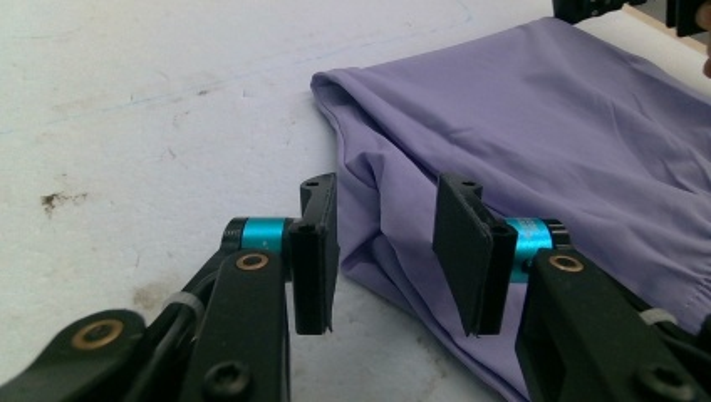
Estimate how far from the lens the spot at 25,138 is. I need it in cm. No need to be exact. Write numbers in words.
thirteen centimetres
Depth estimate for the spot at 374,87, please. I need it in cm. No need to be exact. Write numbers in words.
nineteen centimetres
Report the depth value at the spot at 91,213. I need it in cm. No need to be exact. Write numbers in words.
twelve centimetres
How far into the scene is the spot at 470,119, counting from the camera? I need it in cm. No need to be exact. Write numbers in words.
nineteen centimetres
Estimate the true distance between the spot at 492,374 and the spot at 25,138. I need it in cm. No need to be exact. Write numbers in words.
eighteen centimetres
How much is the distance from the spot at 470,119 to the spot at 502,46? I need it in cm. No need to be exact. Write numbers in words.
nine centimetres
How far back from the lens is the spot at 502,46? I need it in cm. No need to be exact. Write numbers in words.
twenty-five centimetres
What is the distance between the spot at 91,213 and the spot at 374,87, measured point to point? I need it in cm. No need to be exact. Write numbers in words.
thirteen centimetres
